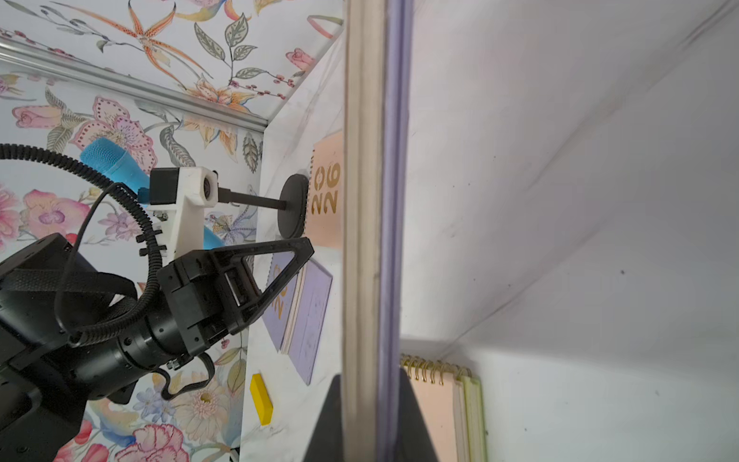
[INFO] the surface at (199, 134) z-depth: 0.77 m
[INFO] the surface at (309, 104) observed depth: 0.57 m
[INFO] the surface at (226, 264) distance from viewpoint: 0.26 m
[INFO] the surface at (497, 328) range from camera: 0.24 m
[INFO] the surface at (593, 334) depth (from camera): 0.19 m
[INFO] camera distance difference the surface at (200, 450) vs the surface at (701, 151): 0.54 m
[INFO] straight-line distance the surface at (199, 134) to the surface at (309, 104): 0.36 m
